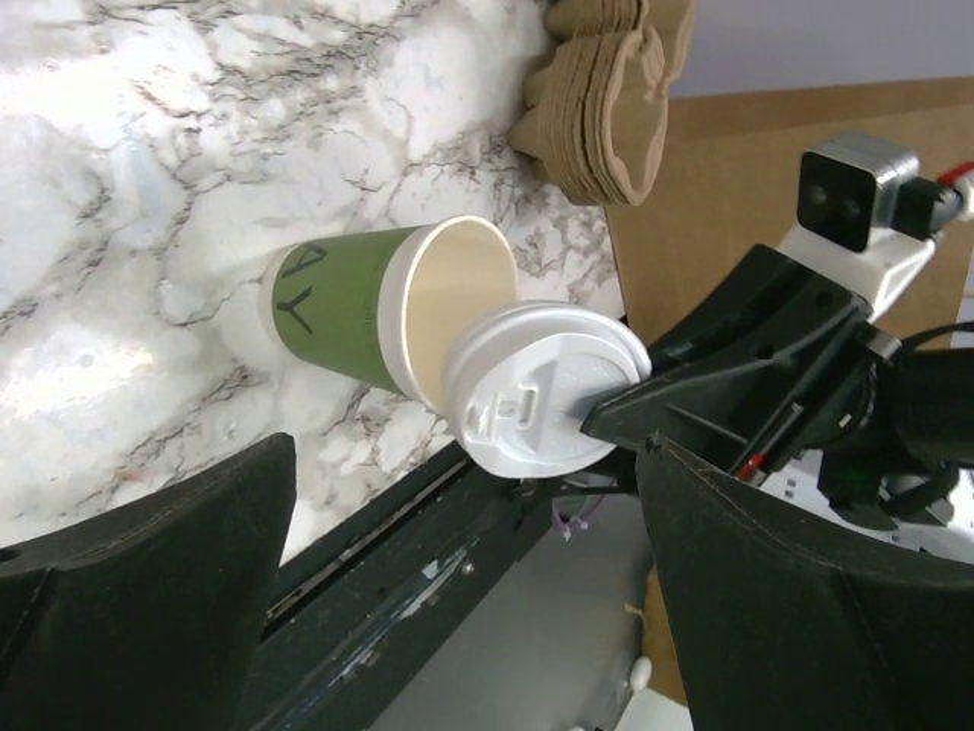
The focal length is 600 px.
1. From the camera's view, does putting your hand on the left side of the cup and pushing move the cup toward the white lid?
yes
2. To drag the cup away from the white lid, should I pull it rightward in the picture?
no
